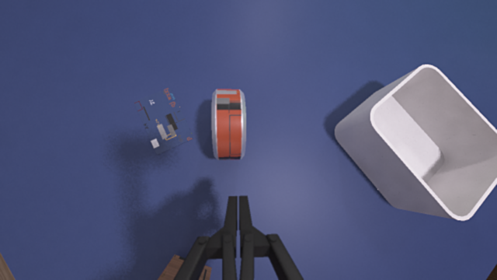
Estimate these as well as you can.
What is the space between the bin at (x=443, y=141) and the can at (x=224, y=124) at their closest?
about 148 millimeters

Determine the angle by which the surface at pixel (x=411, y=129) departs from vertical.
about 90 deg

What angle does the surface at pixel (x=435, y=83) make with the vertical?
about 0 deg

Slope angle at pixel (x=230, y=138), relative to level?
about 34 deg

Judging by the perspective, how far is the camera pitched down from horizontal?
about 77 deg

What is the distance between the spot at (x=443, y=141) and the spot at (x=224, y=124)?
about 349 millimeters

